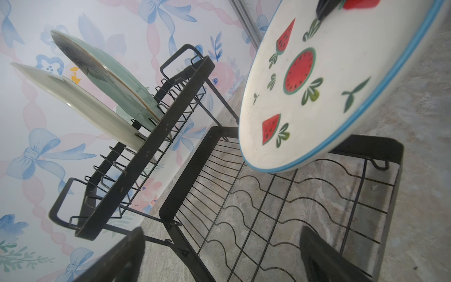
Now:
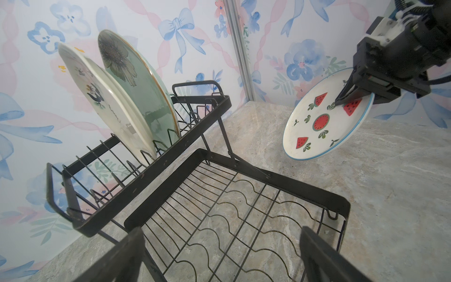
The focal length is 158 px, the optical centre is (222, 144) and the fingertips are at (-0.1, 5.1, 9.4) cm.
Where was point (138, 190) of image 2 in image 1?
[126, 188]
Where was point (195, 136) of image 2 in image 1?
[176, 116]
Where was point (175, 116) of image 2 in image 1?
[147, 104]
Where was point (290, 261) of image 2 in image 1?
[327, 229]
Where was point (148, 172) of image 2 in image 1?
[131, 168]
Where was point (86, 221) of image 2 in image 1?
[83, 227]
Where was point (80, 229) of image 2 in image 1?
[78, 235]
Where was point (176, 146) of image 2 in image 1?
[154, 134]
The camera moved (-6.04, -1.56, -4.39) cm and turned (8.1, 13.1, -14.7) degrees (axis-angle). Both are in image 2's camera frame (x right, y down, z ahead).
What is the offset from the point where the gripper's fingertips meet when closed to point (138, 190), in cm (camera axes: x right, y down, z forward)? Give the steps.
Same point in image 1: (126, 188)
Lens distortion: small
Without the rotation = (126, 188) rotated by (-8.1, -13.1, 14.7) degrees = (47, 187)
Parallax in x = 47 - 138 = -91 px
Pixels from centre = 47 - 222 = -175 px
Depth = (focal length × move right - pixels from centre × move ahead) / parallax = (158 × (-6.04) - (-175) × (-4.39)) / (-91) = (-954.32 - 768.25) / (-91) = -1722.57 / (-91) = 18.9 cm
Right of the camera ≈ -9.9 cm
Down from the camera ≈ 5.1 cm
From the fingertips = (right, down, depth) - fingertips = (-9.9, 5.1, 18.9) - (-0.1, 5.1, 9.4) = (-9.8, 0.0, 9.5) cm
Between the fingers? no
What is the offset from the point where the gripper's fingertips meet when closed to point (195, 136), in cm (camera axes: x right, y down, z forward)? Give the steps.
Same point in image 1: (176, 116)
Lens distortion: small
Without the rotation = (176, 116) rotated by (-8.1, -13.1, 14.7) degrees = (142, 121)
Parallax in x = 142 - 195 = -53 px
Pixels from centre = 142 - 222 = -80 px
Depth = (focal length × move right - pixels from centre × move ahead) / parallax = (158 × (-6.04) - (-80) × (-4.39)) / (-53) = (-954.32 - 351.2) / (-53) = -1305.52 / (-53) = 24.6 cm
Right of the camera = (x - centre x) × depth / focal length = (195 - 222) × 24.6 / 158 = -4.2 cm
Down from the camera = (y - centre y) × depth / focal length = (136 - 144) × 24.6 / 158 = -1.2 cm
From the fingertips = (right, down, depth) - fingertips = (-4.2, -1.2, 24.6) - (-0.1, 5.1, 9.4) = (-4.1, -6.3, 15.2) cm
Between the fingers? no
